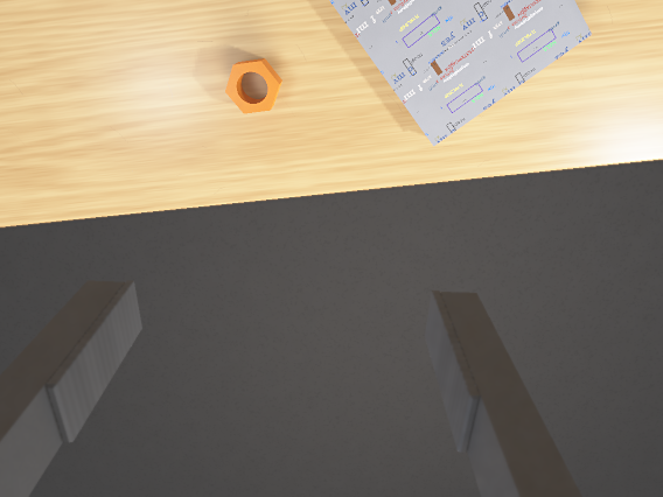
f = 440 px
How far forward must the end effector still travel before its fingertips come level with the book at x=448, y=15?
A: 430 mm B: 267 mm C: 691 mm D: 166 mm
B
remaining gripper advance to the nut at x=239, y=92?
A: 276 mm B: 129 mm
A
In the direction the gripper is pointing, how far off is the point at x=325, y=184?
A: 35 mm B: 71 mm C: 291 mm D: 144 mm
C
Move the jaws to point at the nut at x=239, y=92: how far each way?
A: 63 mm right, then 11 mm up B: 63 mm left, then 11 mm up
B
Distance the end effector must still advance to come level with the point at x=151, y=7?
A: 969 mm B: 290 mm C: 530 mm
B
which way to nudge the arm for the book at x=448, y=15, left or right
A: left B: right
B
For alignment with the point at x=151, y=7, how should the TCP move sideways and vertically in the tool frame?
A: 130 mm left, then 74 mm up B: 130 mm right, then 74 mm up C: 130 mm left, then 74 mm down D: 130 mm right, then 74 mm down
A
